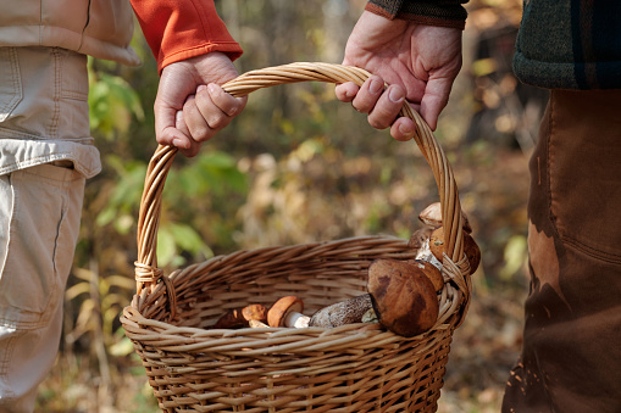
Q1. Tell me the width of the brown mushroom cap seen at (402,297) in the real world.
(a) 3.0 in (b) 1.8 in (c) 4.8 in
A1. a

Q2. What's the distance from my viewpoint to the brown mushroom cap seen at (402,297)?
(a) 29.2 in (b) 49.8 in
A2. a

